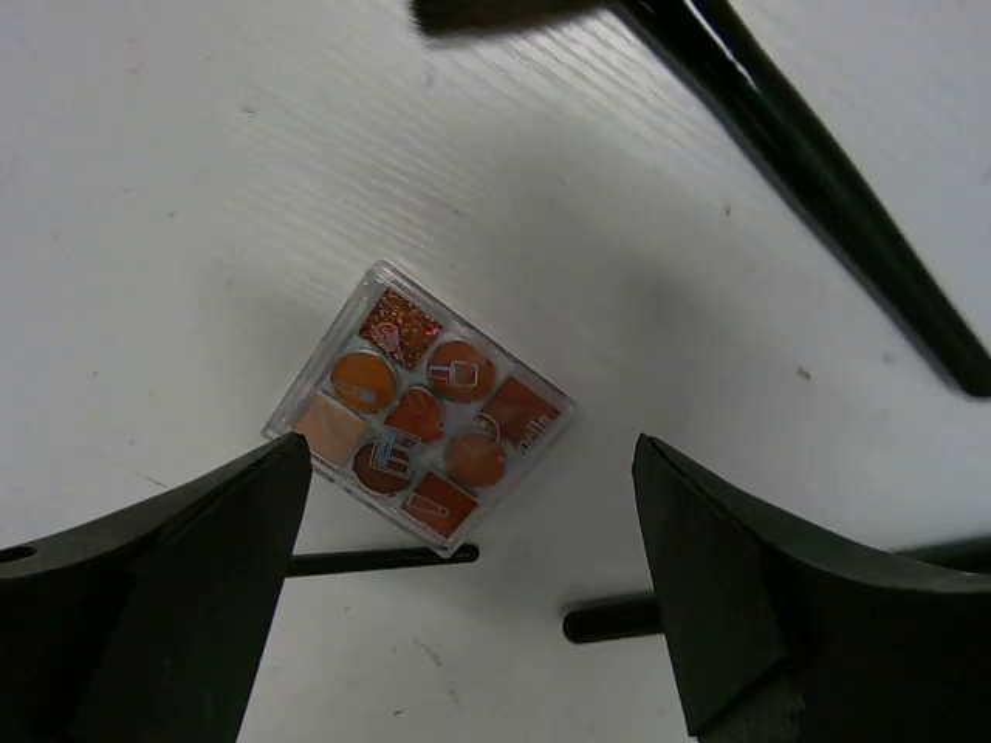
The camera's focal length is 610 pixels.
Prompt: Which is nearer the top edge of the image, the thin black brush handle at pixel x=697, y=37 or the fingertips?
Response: The thin black brush handle at pixel x=697, y=37 is nearer the top of the image than the fingertips.

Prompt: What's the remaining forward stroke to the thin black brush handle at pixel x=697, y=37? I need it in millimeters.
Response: Around 63 millimeters to go.

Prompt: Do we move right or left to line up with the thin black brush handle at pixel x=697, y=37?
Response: Looks like right.

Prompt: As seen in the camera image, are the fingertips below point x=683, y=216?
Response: Yes.

